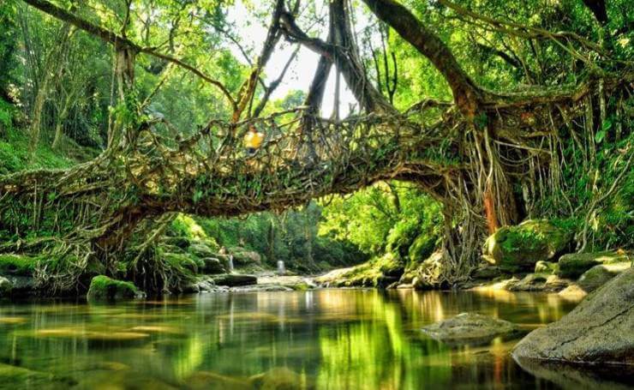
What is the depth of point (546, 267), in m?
7.617
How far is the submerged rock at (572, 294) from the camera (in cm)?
583.2
